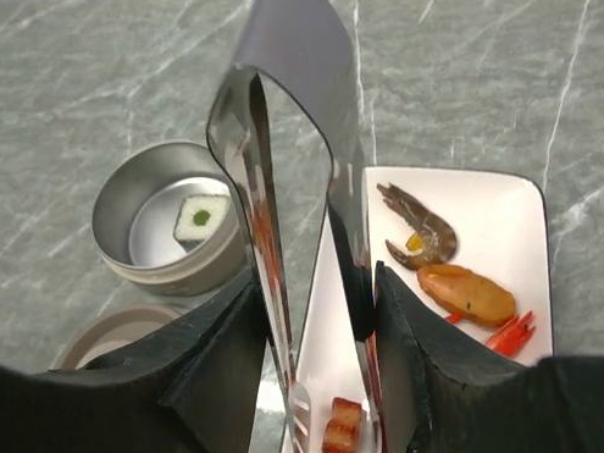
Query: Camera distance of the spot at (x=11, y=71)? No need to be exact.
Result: 56 centimeters
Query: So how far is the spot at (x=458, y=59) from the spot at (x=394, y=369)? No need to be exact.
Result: 41 centimeters
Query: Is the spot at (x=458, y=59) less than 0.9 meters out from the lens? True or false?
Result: true
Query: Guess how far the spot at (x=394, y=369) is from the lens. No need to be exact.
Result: 9 centimeters
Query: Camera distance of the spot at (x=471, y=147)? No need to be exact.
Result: 39 centimeters
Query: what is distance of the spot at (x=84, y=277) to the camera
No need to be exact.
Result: 41 centimeters
